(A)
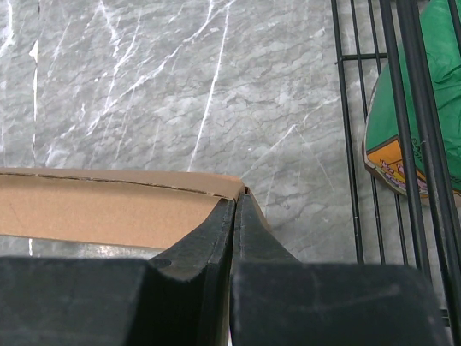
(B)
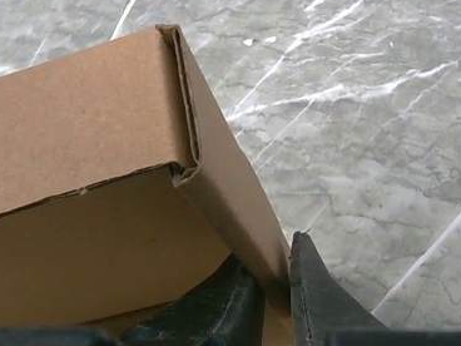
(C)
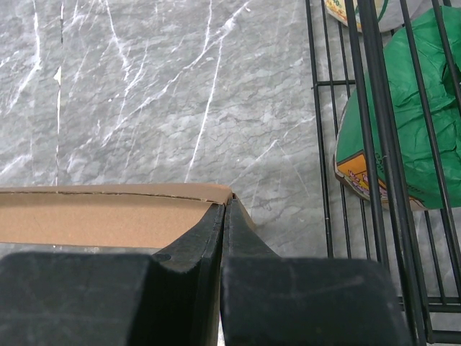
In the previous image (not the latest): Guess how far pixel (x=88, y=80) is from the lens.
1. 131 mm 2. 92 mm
2.
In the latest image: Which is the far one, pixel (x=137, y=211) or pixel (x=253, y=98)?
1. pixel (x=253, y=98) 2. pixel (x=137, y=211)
1.
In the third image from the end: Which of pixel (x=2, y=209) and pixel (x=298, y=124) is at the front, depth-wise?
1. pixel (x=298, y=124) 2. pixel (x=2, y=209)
2.
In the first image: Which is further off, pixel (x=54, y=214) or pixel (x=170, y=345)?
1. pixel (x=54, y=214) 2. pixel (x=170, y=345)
1.
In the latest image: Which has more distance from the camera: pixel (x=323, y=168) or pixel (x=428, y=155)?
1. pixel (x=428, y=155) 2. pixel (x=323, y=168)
2.
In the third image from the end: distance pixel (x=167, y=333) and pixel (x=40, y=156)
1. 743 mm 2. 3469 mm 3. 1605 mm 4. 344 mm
4.
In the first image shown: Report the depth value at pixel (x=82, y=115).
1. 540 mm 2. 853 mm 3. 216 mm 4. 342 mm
4.
